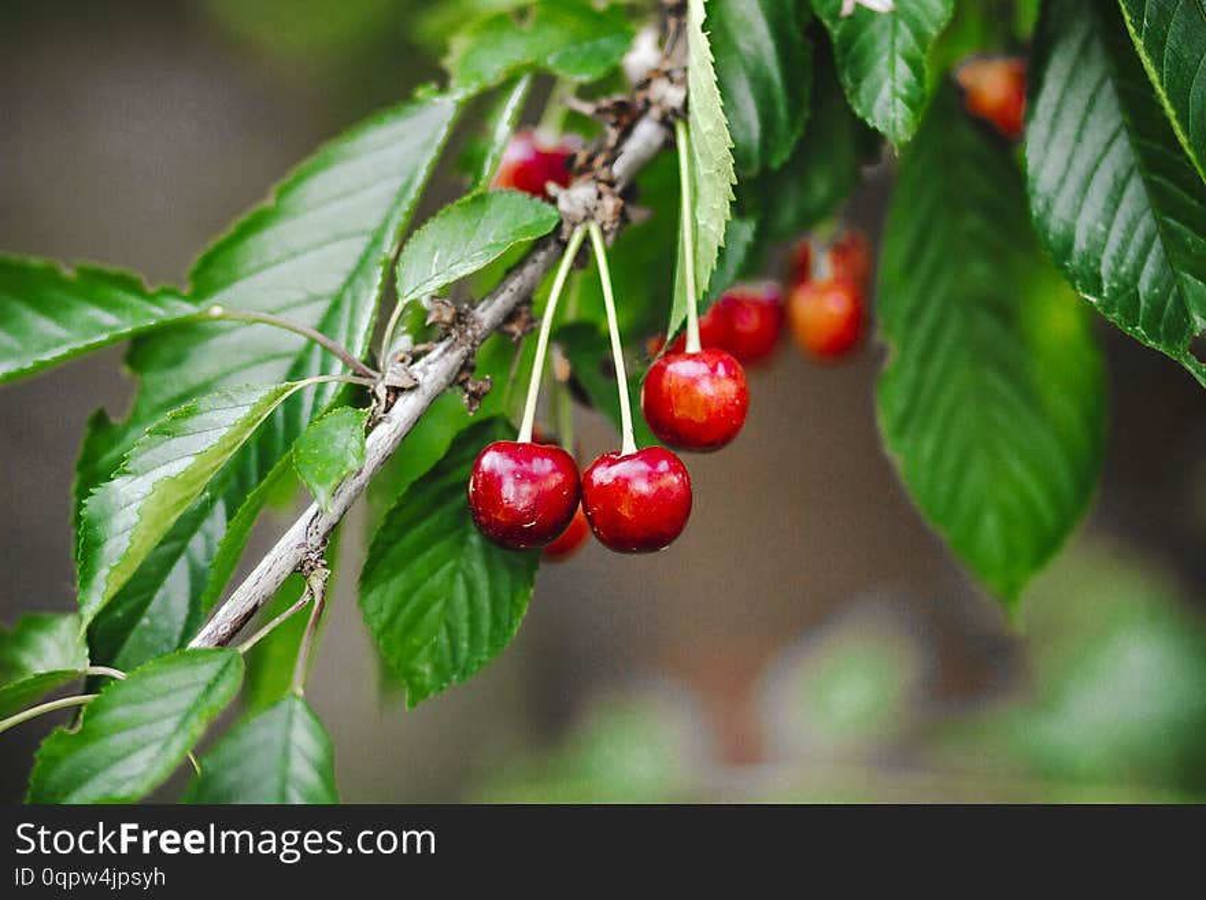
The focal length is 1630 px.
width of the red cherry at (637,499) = 2 cm
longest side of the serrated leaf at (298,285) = 12 cm
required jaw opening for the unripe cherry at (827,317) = 2 cm
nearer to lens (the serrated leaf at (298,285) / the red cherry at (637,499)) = the red cherry
